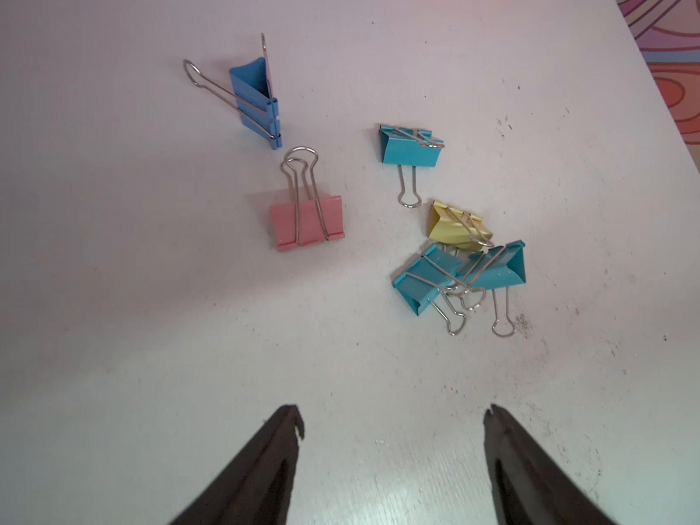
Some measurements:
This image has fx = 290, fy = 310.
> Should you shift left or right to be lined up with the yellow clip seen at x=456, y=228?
Right, that's it.
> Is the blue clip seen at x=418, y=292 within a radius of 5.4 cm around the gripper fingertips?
No
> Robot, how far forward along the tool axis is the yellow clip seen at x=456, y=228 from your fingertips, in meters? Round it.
I'd say 0.17 m.
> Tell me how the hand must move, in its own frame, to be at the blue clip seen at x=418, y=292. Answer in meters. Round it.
Go 0.02 m to the right, 0.04 m down and 0.13 m forward.
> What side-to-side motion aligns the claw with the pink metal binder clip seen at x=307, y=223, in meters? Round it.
Best guess: 0.06 m to the left.
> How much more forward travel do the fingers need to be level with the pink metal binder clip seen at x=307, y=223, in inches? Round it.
Roughly 6 in.
